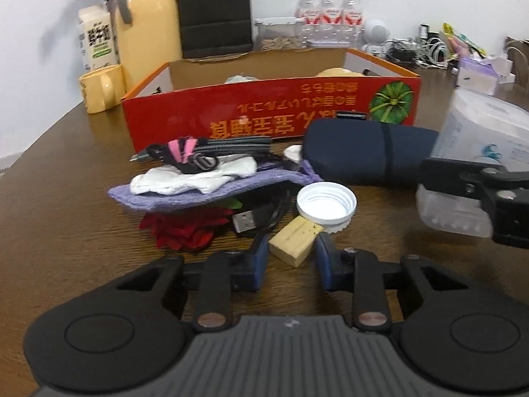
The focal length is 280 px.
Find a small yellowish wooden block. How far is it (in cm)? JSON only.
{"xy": [291, 243], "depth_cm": 15.5}
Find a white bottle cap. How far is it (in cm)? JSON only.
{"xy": [327, 204], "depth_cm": 18.3}
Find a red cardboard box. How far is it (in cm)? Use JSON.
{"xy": [181, 100], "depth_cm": 23.8}
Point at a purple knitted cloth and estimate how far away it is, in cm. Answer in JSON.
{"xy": [148, 202], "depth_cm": 13.5}
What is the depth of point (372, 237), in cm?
17.9
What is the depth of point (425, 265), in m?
0.086
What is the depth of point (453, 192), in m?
0.122
